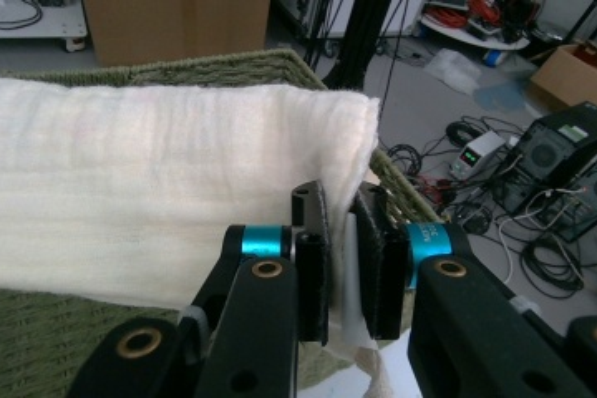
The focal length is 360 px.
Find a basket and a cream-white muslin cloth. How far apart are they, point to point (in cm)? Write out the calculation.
Basket: at (24, 335), depth ≈ 24.4 cm
Cream-white muslin cloth: at (106, 178), depth ≈ 13.4 cm
Difference across the image ≈ 15.4 cm
Depth difference = 24.4 − 13.4 = 11.0 cm
Distance = √(difference across the image² + depth difference²) = √(15.4² + 11.0²) = 18.9 cm
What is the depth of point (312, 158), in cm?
12.1
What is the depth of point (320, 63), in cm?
203.6
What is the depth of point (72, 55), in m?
1.544
